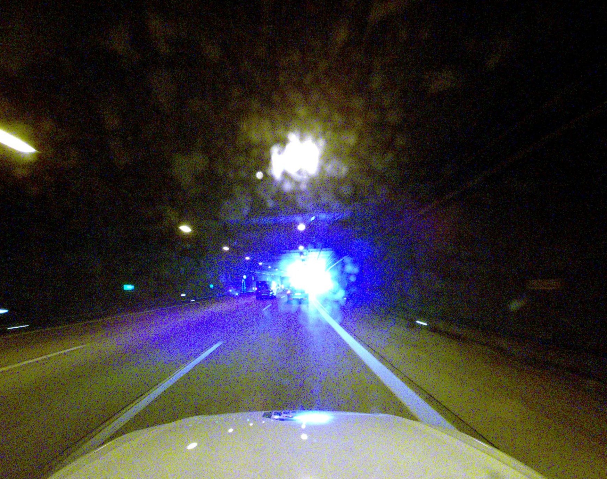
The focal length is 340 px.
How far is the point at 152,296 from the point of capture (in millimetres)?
24561

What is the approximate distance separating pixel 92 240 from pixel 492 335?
62.5ft

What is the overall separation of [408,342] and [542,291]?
3.03 m

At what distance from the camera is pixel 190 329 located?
36.6ft

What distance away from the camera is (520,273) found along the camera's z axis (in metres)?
7.97

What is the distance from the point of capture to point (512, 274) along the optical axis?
8252 mm

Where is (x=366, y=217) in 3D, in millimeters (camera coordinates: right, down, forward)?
(3567, -1212, 19943)

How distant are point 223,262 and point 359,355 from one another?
133ft

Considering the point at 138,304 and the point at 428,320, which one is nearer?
the point at 428,320

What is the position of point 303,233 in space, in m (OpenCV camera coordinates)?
(-0.05, -0.48, 29.09)

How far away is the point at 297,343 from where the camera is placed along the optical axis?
835cm

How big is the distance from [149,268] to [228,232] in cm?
645

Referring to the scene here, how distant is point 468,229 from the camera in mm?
10286

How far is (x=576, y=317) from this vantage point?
252 inches

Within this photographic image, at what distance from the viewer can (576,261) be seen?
646 centimetres

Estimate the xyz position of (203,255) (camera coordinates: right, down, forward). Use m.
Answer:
(-10.73, 1.69, 35.49)

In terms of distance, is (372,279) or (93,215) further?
(372,279)

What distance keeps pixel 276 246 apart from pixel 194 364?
2759cm

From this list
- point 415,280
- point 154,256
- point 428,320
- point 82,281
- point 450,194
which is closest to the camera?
point 450,194

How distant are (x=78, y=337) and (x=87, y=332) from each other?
59.8 inches

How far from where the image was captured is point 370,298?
24257mm

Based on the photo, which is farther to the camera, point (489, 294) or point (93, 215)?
point (93, 215)

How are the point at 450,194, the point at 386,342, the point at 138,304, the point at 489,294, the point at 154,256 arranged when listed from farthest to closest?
1. the point at 154,256
2. the point at 138,304
3. the point at 450,194
4. the point at 489,294
5. the point at 386,342
